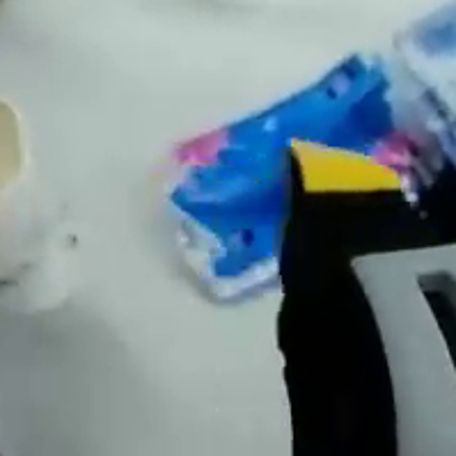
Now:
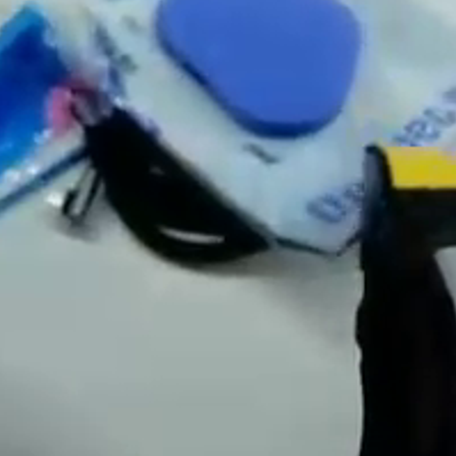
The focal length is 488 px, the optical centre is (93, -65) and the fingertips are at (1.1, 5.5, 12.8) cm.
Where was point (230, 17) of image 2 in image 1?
out of view
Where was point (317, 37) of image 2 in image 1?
out of view
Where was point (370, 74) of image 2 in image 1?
out of view
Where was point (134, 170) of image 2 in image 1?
out of view
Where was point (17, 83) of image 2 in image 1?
[344, 136]
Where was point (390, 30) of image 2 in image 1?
out of view
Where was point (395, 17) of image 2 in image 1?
out of view
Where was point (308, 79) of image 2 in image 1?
out of view
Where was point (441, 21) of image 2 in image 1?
out of view
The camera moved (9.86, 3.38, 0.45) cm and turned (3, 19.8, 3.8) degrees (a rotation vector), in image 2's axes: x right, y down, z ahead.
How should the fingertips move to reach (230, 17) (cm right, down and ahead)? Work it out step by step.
In image 1: out of view, so can't triangulate
Depth ~ 20.7 cm
Right of the camera ~ 6.0 cm
Down from the camera ~ 3.6 cm
Offset = (right, down, depth) - fingertips = (6.0, 3.6, 20.7) - (1.1, 5.5, 12.8) = (4.9, -1.9, 7.9) cm
If I closed now, would that point be between the fingertips? no
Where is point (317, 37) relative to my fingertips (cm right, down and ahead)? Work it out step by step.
In image 1: out of view, so can't triangulate
Depth ~ 17.3 cm
Right of the camera ~ 8.7 cm
Down from the camera ~ 4.0 cm
Offset = (right, down, depth) - fingertips = (8.7, 4.0, 17.3) - (1.1, 5.5, 12.8) = (7.6, -1.5, 4.5) cm
If I closed now, would that point be between the fingertips? no
